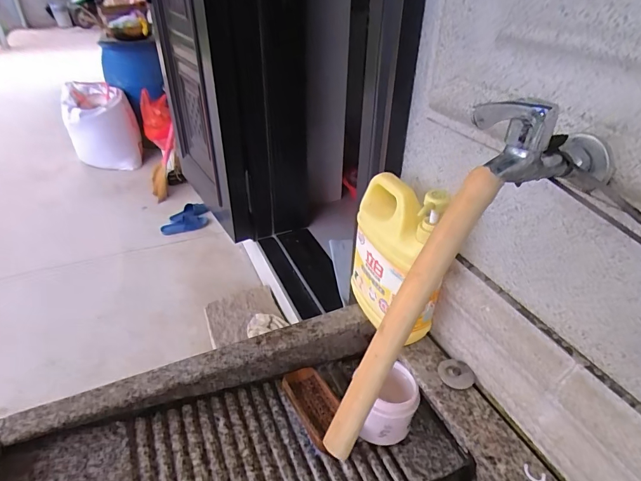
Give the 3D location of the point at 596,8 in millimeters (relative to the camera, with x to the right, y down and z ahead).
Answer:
(203, -171, 295)

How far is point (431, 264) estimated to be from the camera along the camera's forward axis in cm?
29.0

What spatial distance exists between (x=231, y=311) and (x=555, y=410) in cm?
125.4

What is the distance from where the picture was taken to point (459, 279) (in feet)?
1.704

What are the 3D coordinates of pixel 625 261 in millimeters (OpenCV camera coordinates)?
(253, 17, 333)

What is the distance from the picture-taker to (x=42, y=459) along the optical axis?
1.560 ft

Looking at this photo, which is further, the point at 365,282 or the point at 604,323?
the point at 365,282

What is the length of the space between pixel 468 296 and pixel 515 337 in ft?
0.249

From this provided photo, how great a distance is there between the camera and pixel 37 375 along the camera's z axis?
1389 mm

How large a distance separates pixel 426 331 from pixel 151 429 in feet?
1.299

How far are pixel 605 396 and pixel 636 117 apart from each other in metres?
0.246

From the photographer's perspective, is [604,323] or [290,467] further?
[290,467]

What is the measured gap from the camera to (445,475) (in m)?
0.542

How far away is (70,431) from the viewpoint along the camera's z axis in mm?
506

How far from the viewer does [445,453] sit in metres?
0.567

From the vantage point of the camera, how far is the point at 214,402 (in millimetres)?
576

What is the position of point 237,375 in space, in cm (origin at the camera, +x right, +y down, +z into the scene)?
(-12.2, 19.9, 59.1)

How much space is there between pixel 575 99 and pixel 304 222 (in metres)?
1.786

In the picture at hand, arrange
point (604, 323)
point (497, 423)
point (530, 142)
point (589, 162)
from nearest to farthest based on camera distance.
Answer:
1. point (530, 142)
2. point (589, 162)
3. point (604, 323)
4. point (497, 423)

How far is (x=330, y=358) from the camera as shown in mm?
670

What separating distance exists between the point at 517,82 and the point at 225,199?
6.526ft

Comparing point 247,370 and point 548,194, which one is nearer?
point 548,194

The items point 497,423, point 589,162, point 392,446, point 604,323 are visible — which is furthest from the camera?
point 392,446
